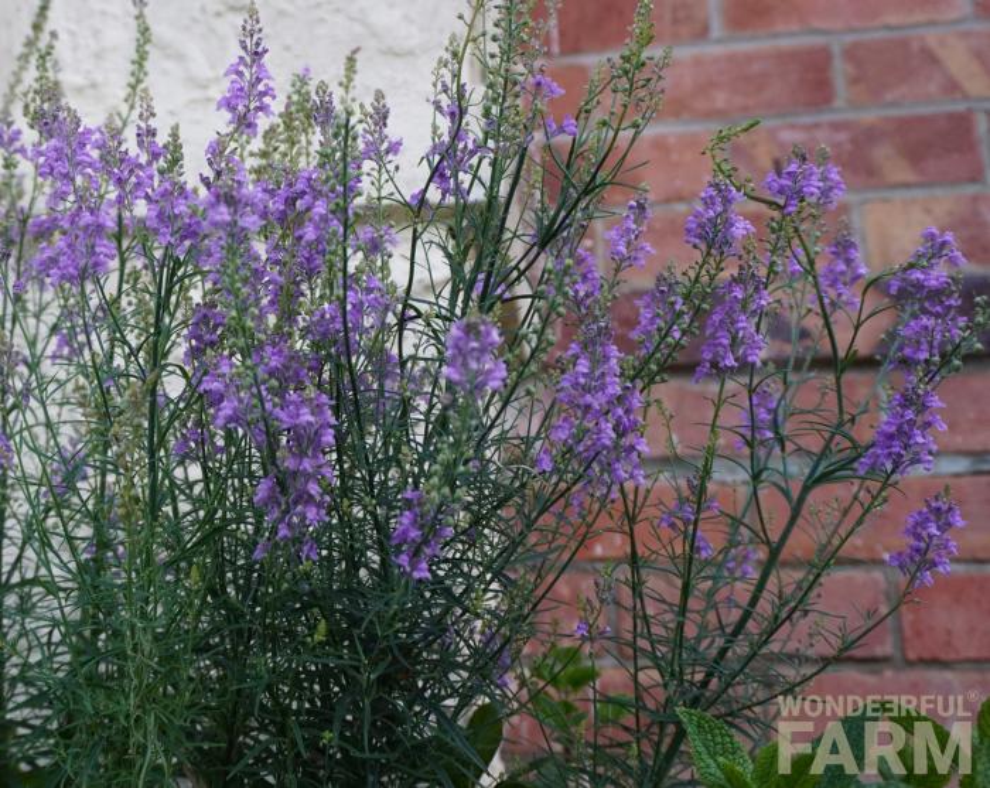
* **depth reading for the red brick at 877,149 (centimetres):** 139
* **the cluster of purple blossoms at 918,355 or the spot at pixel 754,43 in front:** cluster of purple blossoms at 918,355
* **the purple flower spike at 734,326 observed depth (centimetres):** 111
